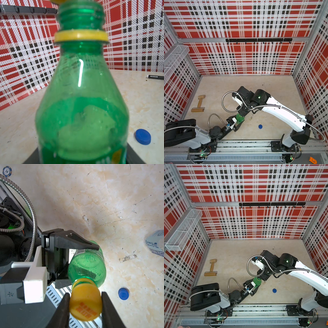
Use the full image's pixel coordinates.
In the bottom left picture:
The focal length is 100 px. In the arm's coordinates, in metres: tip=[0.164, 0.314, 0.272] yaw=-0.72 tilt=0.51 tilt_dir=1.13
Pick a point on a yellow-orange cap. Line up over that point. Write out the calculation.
Yellow-orange cap: pixel (86, 307)
Spot straight below the gripper: (86, 299)
Offset right in the picture ≈ 0.002 m
Offset up in the picture ≈ 0.002 m
Picture right, in the arm's axes = (cos(yaw), sin(yaw)) = (cos(-0.72), sin(-0.72)) = (0.752, -0.659)
Picture up, in the arm's axes = (-sin(yaw), cos(yaw)) = (0.659, 0.752)
Move = offset right · picture right + offset up · picture up = 0.002 · (0.752, -0.659) + 0.002 · (0.659, 0.752) = (0.003, 0.000) m
Goal = tip + move = (0.164, 0.314) + (0.003, 0.000) = (0.167, 0.314) m
Length of the move = √(0.003² + 0.000²) = 0.003 m
Lined up before the move (within 0.02 m)? 0.003 < 0.02, so yes
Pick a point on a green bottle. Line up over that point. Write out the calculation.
Green bottle: pixel (87, 267)
Spot straight below the gripper: (86, 299)
Offset right in the picture ≈ -0.007 m
Offset up in the picture ≈ 0.018 m
Picture right, in the arm's axes = (cos(yaw), sin(yaw)) = (cos(-0.72), sin(-0.72)) = (0.752, -0.659)
Picture up, in the arm's axes = (-sin(yaw), cos(yaw)) = (0.659, 0.752)
Move = offset right · picture right + offset up · picture up = -0.007 · (0.752, -0.659) + 0.018 · (0.659, 0.752) = (0.007, 0.018) m
Goal = tip + move = (0.164, 0.314) + (0.007, 0.018) = (0.171, 0.332) m
Length of the move = √(0.007² + 0.018²) = 0.019 m
Lined up before the move (within 0.02 m)? 0.019 < 0.02, so yes
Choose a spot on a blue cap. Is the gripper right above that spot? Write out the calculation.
Blue cap: pixel (123, 293)
Spot straight below the gripper: (86, 299)
Offset right in the picture ≈ 0.084 m
Offset up in the picture ≈ -0.099 m, after correcting for the viewing angle (in raw pixels, the point is above the landing spot)
Picture right, in the arm's axes = (cos(yaw), sin(yaw)) = (cos(-0.72), sin(-0.72)) = (0.752, -0.659)
Picture up, in the arm's axes = (-sin(yaw), cos(yaw)) = (0.659, 0.752)
Move = offset right · picture right + offset up · picture up = 0.084 · (0.752, -0.659) + (-0.099) · (0.659, 0.752) = (-0.002, -0.130) m
Goal = tip + move = (0.164, 0.314) + (-0.002, -0.130) = (0.162, 0.184) m
Length of the move = √((-0.002)² + (-0.130)²) = 0.130 m
Lined up (within 0.02 m)? 0.130 ≥ 0.02, so no
